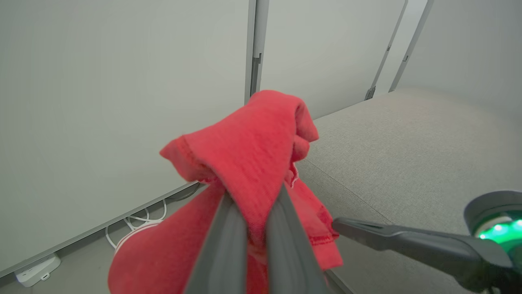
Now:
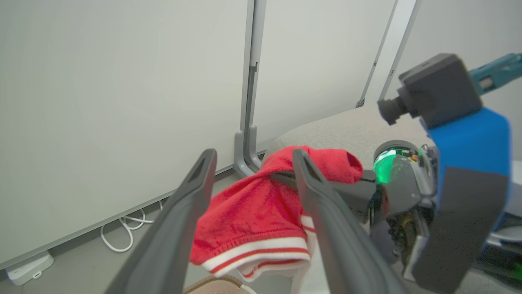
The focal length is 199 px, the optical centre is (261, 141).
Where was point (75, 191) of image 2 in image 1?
[75, 196]
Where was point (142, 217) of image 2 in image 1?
[146, 216]
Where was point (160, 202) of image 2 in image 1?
[163, 200]
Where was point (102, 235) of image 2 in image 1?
[107, 235]
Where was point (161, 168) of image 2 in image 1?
[162, 169]
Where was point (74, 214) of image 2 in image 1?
[76, 217]
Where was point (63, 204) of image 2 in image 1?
[65, 209]
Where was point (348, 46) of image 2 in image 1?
[360, 31]
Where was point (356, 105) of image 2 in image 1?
[366, 94]
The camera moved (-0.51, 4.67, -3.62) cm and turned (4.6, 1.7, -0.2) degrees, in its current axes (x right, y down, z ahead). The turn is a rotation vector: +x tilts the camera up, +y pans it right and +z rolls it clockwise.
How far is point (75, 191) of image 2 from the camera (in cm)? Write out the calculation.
Same point in image 1: (75, 196)
Lens distortion: too large to triangulate
Depth by eye ≈ 49.9 cm
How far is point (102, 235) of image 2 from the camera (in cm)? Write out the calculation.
Same point in image 1: (107, 235)
Lens distortion: too large to triangulate
Depth by eye ≈ 61.7 cm
